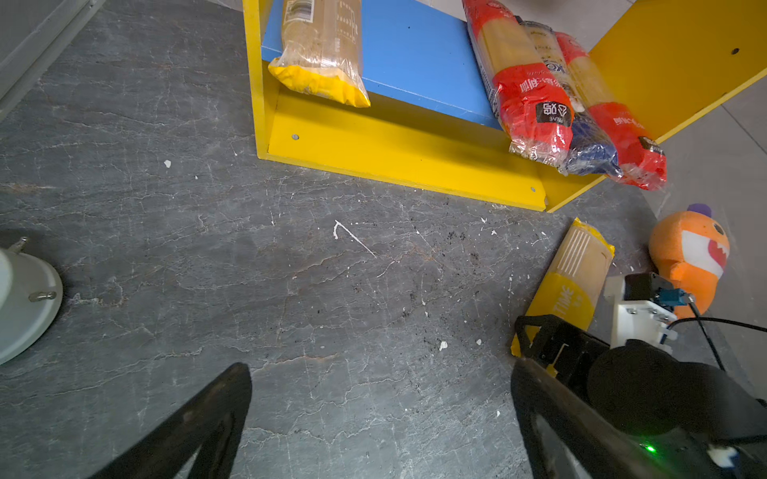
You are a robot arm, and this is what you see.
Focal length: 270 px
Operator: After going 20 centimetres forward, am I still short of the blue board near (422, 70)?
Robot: Yes
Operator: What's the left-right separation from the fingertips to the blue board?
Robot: Right by 4.8 centimetres
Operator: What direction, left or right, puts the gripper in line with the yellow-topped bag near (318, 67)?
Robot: Left
